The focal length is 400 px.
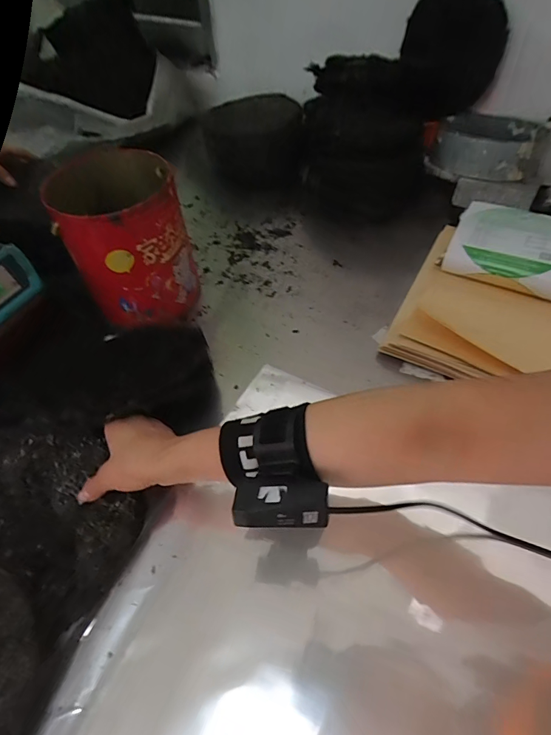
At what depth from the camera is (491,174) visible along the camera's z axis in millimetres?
648

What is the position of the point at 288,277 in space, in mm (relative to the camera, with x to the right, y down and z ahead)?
(21, -146, 649)

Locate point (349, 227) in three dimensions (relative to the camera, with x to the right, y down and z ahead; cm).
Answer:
(13.5, -25.4, 72.7)

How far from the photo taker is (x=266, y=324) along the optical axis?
1.942ft

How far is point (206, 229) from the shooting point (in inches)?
29.41

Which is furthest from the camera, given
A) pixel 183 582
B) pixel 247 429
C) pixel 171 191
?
pixel 171 191

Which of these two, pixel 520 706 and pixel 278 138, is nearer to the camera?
pixel 520 706

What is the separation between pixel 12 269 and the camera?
1.636 ft

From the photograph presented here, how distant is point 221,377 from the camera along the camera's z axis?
535mm

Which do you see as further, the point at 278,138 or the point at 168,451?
the point at 278,138

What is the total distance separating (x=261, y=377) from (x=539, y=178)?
59.9cm

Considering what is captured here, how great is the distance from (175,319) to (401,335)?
322mm

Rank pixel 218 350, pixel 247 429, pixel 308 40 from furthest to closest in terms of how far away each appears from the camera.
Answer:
pixel 308 40
pixel 218 350
pixel 247 429

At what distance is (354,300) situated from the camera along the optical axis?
0.606 metres

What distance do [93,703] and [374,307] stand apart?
1.768 ft

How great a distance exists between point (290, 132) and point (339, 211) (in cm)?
24.5

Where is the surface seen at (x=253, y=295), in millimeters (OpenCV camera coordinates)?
(-34, -113, 630)

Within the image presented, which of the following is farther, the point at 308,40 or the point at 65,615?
the point at 308,40

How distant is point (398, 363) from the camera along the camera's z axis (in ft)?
1.727

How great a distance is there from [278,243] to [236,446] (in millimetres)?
479

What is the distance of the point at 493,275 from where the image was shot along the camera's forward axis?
0.579 metres

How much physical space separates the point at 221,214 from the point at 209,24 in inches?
24.82

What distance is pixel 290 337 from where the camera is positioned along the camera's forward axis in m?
0.574
